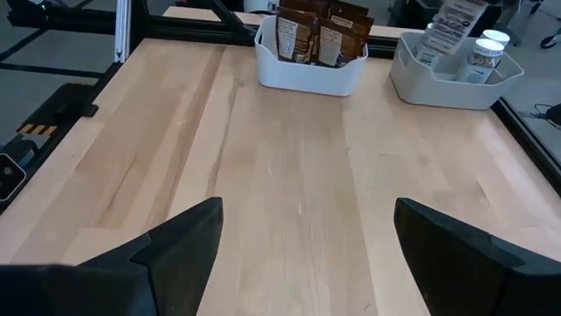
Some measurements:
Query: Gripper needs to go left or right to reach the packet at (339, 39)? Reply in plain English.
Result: I'm going with right.
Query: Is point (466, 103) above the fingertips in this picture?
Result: Yes.
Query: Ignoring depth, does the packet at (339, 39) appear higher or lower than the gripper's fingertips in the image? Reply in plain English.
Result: In the image, the packet at (339, 39) appears higher than the gripper's fingertips.
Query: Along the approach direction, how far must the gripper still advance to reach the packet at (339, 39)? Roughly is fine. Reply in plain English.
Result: 416 mm.
